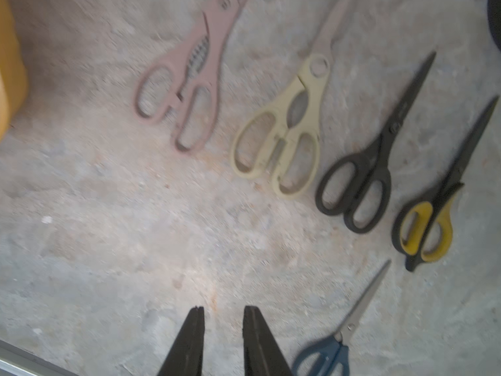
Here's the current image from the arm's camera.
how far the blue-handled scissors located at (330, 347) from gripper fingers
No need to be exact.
218mm
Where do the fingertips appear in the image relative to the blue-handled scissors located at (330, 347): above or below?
above
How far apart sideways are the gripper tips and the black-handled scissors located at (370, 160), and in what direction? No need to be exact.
143mm right
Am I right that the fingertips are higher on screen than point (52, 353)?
yes
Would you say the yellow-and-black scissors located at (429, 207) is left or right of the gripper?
right
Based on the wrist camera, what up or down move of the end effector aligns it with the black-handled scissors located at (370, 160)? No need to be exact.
11mm up
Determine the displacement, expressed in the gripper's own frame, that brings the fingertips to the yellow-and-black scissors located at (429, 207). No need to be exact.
205mm right, 30mm down, 131mm forward
